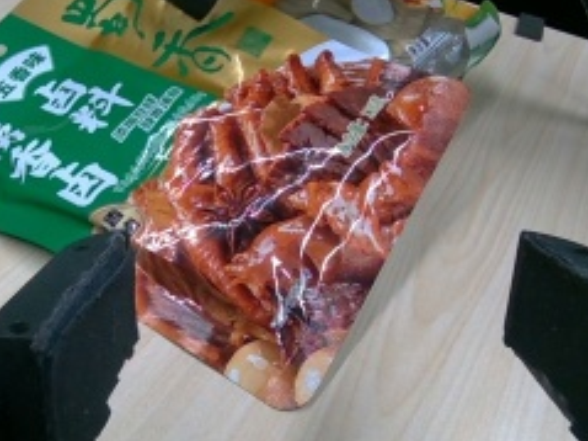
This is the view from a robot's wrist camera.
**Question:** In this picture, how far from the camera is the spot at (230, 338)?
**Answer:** 18.4 centimetres.

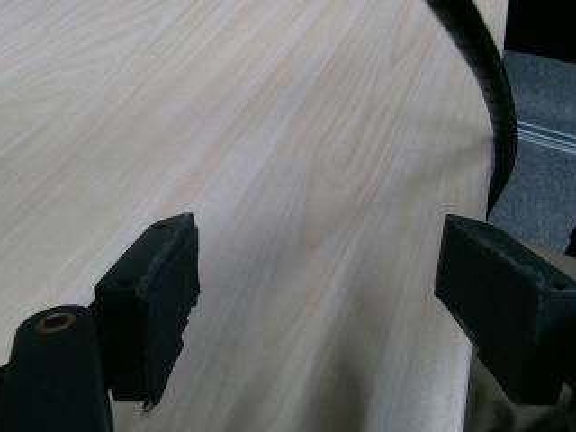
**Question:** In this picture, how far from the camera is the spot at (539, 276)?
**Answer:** 7.1 centimetres.

